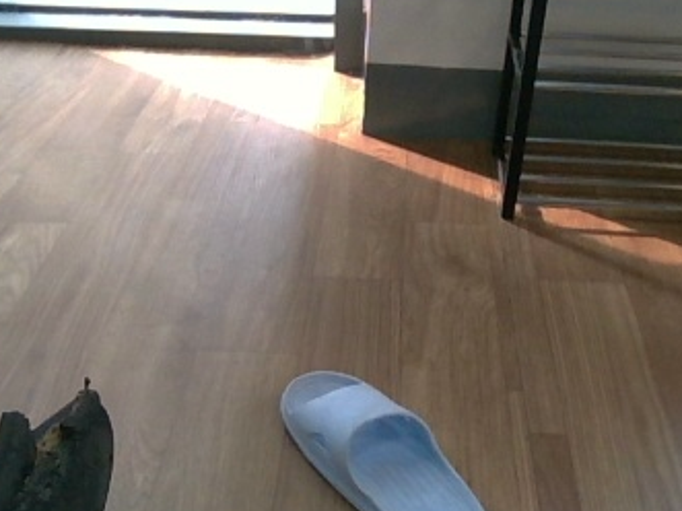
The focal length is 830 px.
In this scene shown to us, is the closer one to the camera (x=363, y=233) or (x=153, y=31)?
(x=363, y=233)

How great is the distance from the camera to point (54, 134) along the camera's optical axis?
4.277ft

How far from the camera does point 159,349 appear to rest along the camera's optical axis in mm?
854

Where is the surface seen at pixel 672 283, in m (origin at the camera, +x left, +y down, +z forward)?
(-0.391, 0.033, 0.960)

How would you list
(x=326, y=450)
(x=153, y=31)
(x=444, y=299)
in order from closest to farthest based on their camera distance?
(x=326, y=450)
(x=444, y=299)
(x=153, y=31)

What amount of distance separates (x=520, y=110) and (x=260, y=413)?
516mm

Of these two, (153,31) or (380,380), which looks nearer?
(380,380)

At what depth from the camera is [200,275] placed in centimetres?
96.8

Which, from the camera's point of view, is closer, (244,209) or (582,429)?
(582,429)

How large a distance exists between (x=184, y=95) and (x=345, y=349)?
0.76 metres

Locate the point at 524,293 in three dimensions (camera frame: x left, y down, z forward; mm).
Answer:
(-210, 44, 941)

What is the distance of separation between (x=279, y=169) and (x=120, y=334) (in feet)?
1.36

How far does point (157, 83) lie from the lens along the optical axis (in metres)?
1.50

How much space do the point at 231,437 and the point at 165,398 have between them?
0.08 meters

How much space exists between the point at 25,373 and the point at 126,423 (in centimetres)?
13.3

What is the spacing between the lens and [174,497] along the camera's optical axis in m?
0.71

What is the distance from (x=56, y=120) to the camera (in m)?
1.35

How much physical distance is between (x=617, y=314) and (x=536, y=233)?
0.18 m

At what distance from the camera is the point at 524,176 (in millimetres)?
1170

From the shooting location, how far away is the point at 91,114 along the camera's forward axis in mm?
1376

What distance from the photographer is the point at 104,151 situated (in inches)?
49.36

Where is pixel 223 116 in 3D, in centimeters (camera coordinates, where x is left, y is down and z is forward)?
(19.4, -23.0, 137.2)

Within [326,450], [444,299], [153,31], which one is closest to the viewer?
[326,450]
